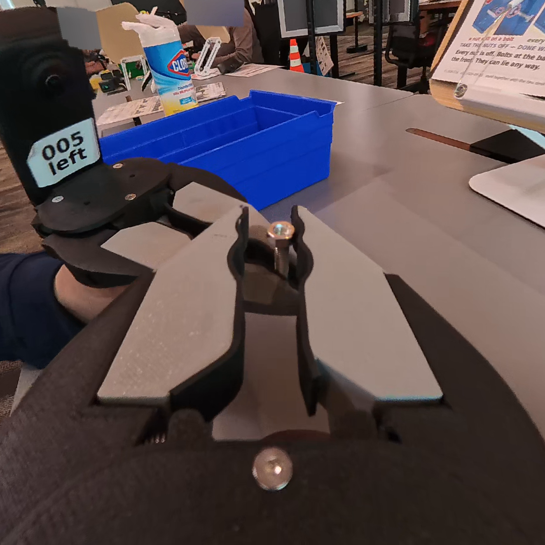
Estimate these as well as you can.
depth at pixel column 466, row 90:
292mm
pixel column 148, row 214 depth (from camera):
182mm
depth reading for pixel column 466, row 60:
307mm
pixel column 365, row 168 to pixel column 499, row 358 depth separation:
242mm
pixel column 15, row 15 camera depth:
128mm
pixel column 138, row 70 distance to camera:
1656mm
